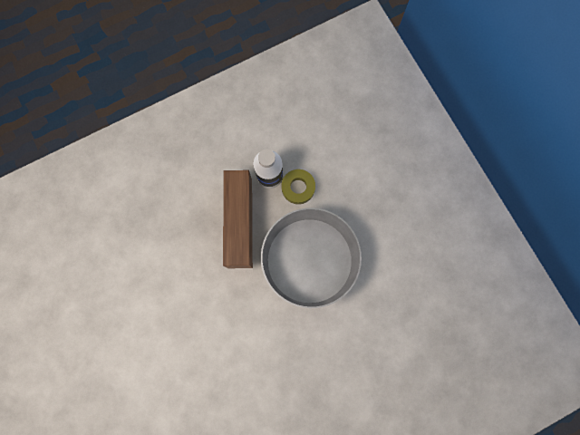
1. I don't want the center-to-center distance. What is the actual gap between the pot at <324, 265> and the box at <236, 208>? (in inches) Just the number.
0.8
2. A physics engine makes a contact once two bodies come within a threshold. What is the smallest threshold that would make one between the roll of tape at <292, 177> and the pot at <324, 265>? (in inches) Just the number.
1.1
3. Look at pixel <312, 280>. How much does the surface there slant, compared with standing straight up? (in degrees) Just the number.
90
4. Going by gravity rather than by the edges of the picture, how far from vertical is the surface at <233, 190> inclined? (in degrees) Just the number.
90
